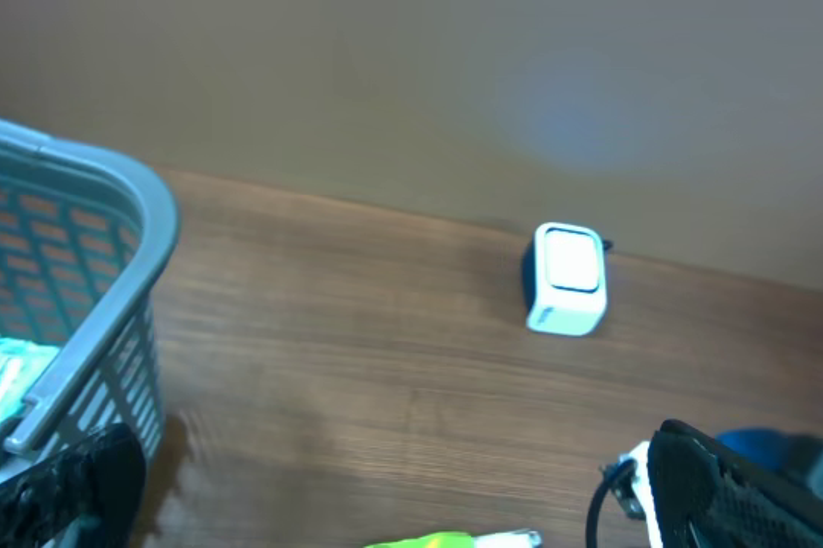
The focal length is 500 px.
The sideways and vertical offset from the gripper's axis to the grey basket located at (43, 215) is 0.24 meters left and 0.04 meters down.
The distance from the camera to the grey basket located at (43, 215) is 0.33 meters.
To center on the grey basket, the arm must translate left.
